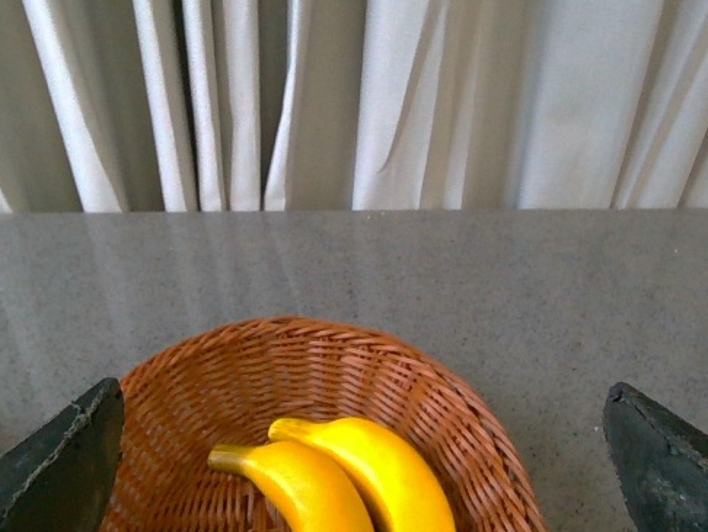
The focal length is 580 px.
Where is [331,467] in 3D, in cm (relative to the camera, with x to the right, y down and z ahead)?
(-1.2, 10.4, 29.9)

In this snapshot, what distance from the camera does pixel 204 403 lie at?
352mm

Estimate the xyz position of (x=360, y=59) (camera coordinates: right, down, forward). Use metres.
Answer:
(0.006, -0.199, 0.558)

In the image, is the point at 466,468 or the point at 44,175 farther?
the point at 44,175

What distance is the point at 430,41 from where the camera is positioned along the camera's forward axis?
20.21 inches

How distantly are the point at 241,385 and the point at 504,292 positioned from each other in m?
0.257

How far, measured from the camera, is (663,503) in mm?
88

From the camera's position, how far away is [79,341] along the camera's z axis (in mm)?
444

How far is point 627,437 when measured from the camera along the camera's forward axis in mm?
96

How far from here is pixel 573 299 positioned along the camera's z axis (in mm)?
508

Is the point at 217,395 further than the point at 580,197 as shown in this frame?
No

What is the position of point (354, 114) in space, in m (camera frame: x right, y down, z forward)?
(0.000, -0.154, 0.591)

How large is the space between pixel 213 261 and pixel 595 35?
0.401 meters

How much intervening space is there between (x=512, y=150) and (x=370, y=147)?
0.510 feet

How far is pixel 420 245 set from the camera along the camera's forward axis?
1.887 feet

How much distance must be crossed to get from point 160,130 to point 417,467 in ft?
1.399

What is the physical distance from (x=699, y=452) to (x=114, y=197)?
0.625 meters

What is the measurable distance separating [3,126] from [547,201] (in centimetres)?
58.4

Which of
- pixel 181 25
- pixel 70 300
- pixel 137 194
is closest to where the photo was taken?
pixel 70 300

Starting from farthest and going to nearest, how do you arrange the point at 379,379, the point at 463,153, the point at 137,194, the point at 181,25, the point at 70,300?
the point at 137,194
the point at 463,153
the point at 181,25
the point at 70,300
the point at 379,379

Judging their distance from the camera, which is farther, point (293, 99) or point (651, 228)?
point (651, 228)

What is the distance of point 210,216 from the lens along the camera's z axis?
615 millimetres

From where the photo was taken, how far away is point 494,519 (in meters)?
0.277
